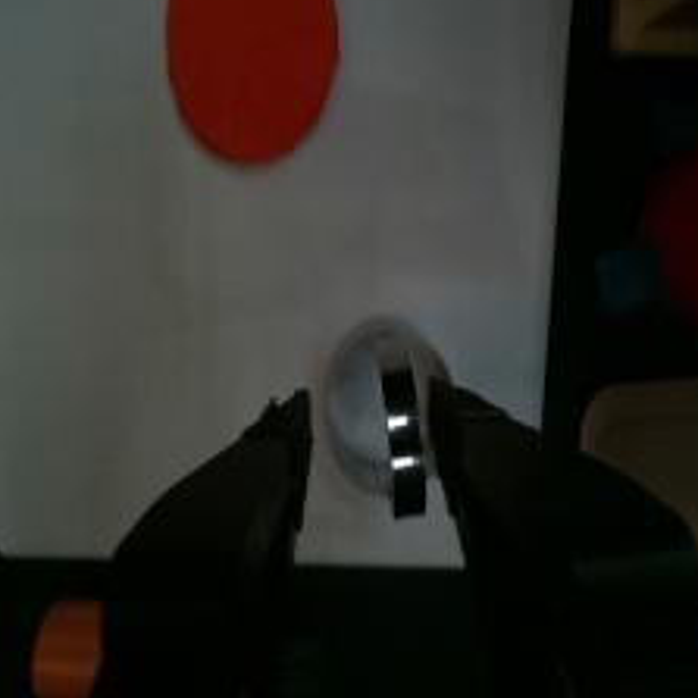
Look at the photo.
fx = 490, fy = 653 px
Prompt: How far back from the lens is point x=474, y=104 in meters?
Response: 0.228

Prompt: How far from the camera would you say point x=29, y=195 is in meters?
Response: 0.224

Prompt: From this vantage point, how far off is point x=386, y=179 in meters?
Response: 0.231

